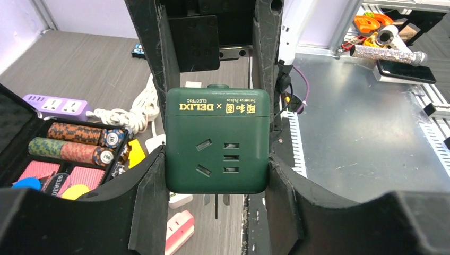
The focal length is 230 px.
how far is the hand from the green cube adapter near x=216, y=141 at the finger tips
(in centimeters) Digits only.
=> 3.1
